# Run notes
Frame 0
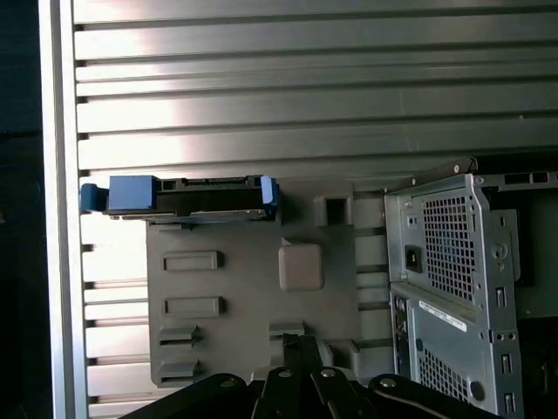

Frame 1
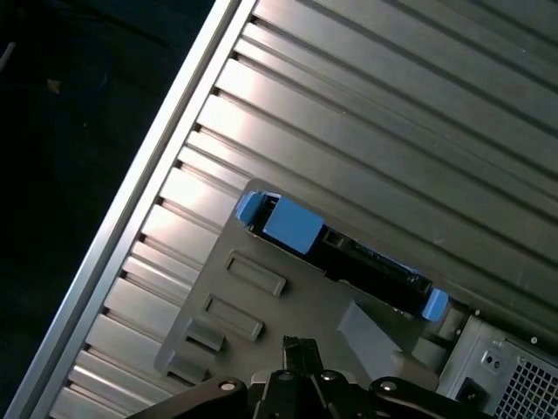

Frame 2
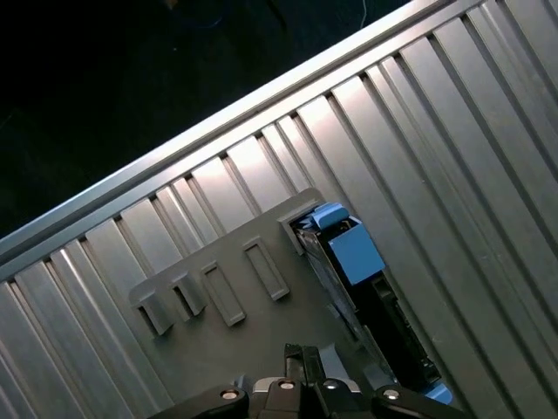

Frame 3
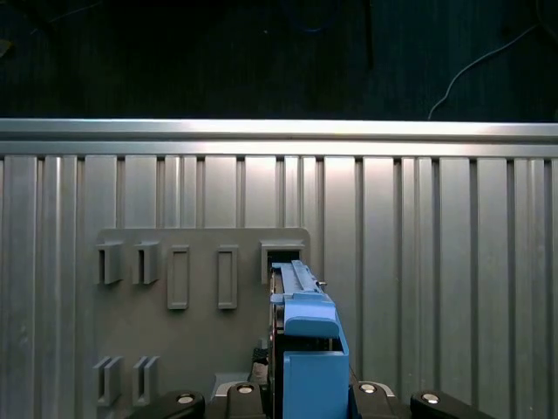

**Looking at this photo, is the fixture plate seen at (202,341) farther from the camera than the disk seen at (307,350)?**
yes

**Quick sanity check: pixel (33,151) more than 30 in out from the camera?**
no

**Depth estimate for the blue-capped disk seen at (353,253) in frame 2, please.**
7.0 in

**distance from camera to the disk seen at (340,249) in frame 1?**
7.1 in

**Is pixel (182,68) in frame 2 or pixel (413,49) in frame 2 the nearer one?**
pixel (413,49) in frame 2

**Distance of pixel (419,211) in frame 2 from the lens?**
13.3 in

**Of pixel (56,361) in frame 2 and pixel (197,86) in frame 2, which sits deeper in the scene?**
pixel (197,86) in frame 2

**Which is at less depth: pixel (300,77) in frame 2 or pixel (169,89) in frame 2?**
pixel (300,77) in frame 2

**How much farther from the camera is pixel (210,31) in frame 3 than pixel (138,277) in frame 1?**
32.3 in

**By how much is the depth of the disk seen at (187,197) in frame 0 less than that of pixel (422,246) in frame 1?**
5.0 in

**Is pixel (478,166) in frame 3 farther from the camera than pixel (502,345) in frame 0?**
yes

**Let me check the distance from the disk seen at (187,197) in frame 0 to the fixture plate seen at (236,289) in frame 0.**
6.7 in

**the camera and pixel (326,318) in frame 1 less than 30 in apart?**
yes

